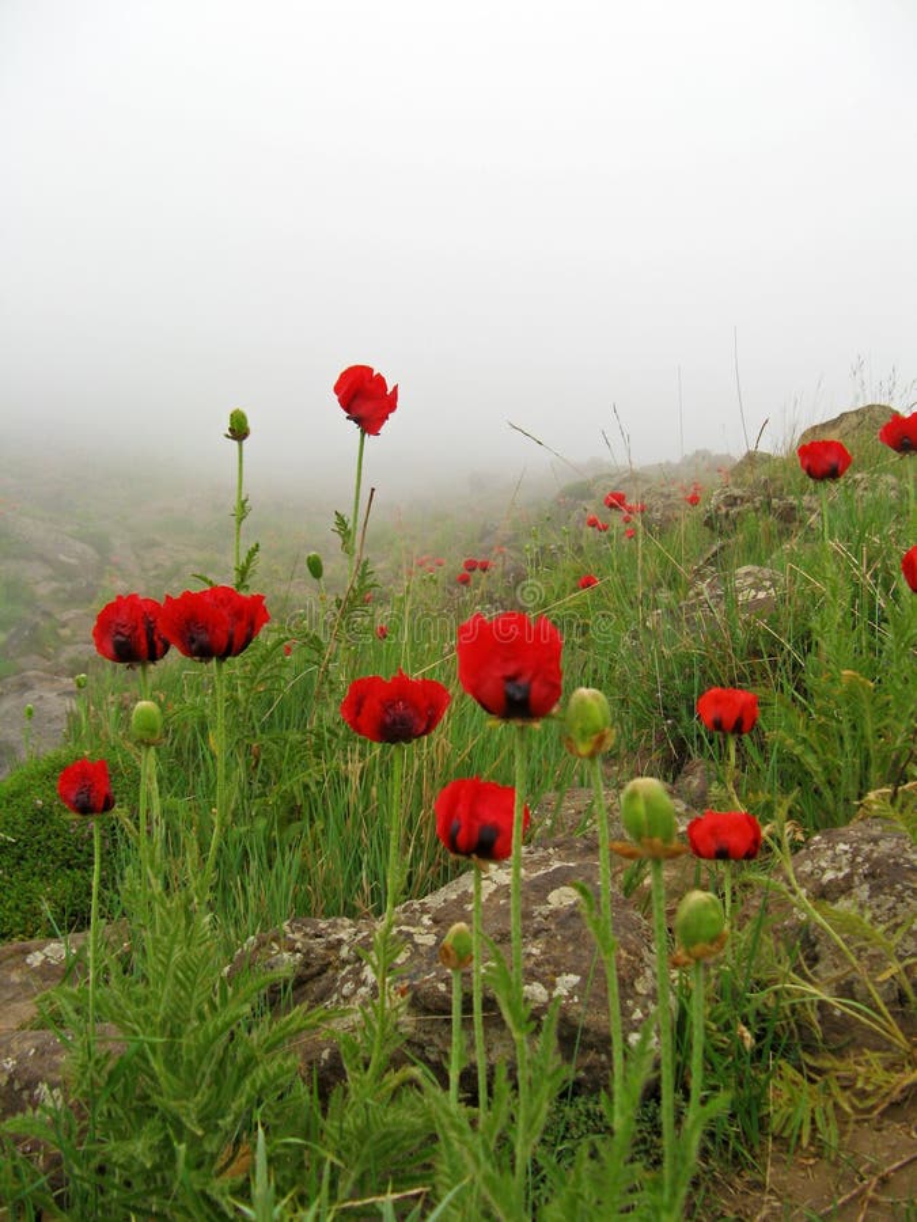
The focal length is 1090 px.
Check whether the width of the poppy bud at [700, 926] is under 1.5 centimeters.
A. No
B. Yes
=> A
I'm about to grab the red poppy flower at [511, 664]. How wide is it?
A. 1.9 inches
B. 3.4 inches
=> B
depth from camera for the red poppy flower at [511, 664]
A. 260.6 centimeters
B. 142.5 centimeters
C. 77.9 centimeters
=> C
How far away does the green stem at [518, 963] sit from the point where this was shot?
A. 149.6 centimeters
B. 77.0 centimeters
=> B
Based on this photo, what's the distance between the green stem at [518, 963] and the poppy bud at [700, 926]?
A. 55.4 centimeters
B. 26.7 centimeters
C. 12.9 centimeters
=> C
